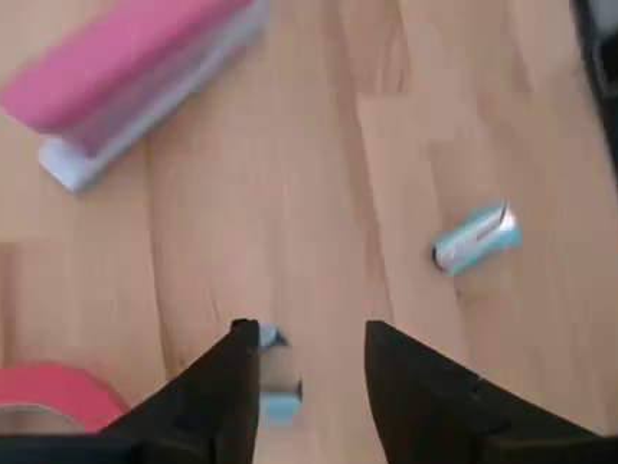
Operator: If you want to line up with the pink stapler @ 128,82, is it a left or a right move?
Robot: left
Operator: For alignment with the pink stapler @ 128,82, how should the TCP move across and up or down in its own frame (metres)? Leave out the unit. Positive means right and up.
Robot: [-0.077, 0.061]
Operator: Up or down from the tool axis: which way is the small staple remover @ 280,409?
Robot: down
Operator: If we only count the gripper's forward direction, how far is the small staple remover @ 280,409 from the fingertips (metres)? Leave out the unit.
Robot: 0.102
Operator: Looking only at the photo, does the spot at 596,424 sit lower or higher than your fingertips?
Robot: lower
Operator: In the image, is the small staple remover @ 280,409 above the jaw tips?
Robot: no
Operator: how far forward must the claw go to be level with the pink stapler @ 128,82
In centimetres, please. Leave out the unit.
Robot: 13.3
